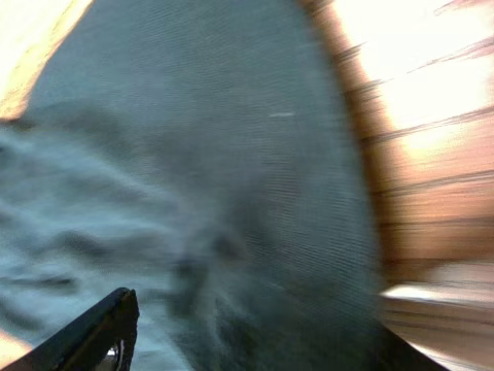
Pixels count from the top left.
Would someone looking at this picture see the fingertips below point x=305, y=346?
no
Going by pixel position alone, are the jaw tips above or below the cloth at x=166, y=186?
below
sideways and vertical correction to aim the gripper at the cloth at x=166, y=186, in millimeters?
21 millimetres left, 21 millimetres up
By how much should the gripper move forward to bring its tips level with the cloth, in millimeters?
35 millimetres
